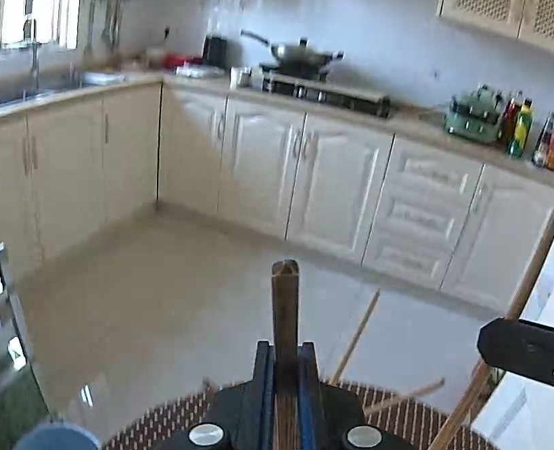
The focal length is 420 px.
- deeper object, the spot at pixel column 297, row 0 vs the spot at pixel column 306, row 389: the spot at pixel column 297, row 0
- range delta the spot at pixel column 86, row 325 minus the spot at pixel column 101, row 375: 0.20 m
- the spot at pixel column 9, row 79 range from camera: 1.69 m
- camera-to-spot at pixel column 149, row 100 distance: 2.03 m
